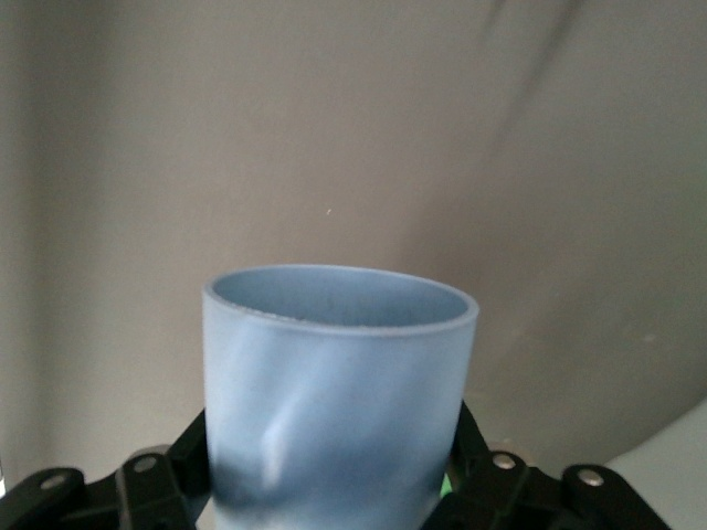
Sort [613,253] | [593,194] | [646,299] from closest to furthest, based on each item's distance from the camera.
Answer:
1. [593,194]
2. [613,253]
3. [646,299]

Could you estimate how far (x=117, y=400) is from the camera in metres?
0.85

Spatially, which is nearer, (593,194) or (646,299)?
(593,194)

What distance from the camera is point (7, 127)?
0.54 m

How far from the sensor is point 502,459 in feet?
0.36

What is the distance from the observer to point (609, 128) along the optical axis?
1.581 ft

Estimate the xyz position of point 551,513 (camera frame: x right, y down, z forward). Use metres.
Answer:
(0.046, 0.058, 0.099)

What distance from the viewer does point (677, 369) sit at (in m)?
0.68

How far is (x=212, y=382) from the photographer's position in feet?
0.36

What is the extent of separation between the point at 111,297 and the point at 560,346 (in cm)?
72.6

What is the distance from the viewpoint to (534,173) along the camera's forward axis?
519 mm

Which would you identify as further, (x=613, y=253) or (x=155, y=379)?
(x=155, y=379)

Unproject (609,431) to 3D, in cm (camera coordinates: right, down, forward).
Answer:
(46.6, 30.4, 78.2)

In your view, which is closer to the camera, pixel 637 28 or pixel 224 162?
pixel 637 28

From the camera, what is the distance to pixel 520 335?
666 mm

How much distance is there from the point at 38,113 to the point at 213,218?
24.2cm

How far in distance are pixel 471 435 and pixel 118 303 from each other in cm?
71.2

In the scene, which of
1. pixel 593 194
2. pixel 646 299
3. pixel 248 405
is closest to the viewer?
pixel 248 405

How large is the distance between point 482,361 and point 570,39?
47.6 cm

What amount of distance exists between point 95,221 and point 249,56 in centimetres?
33.7

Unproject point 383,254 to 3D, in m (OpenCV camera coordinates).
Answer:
(0.038, -0.017, 0.603)

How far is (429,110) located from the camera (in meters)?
0.49

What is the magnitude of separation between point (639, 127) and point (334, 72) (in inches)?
13.74
